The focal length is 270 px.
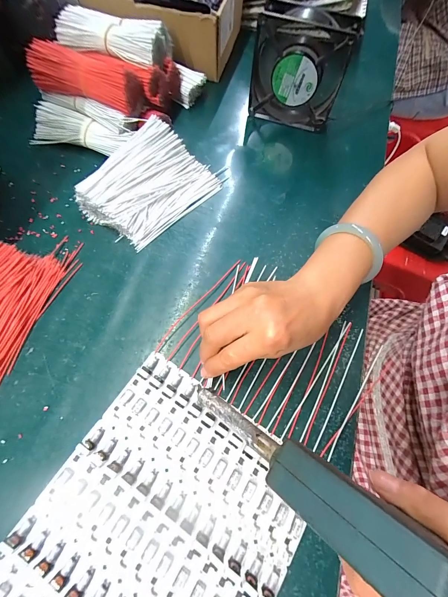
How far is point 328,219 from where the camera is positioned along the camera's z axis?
0.348m

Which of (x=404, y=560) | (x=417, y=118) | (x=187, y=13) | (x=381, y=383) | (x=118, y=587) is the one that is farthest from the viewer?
(x=417, y=118)

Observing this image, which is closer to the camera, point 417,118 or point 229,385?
point 229,385

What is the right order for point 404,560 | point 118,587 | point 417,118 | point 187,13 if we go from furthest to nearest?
point 417,118, point 187,13, point 118,587, point 404,560

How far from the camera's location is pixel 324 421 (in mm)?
254

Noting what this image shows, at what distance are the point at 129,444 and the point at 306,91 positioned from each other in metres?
0.468

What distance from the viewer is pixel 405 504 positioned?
16.0cm

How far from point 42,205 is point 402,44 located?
962 mm

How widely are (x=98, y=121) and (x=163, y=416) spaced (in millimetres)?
361

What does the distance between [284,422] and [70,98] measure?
1.521 feet

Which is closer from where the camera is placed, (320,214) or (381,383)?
(381,383)

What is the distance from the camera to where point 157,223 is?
326mm

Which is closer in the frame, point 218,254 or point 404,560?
point 404,560

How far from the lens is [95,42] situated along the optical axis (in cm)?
32.5

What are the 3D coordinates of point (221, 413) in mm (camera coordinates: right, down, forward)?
(-1, 83, 193)

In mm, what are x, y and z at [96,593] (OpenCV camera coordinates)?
(-93, 216, 195)

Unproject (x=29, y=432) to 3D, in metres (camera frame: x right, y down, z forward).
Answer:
(-0.171, 0.118, 0.236)

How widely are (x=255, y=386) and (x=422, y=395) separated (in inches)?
5.53

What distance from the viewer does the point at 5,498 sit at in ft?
0.707

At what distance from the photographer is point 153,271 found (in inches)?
12.05

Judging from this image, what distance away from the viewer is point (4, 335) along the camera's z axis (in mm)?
260

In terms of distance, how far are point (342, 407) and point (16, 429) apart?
0.299 meters

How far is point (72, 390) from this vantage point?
0.827 ft
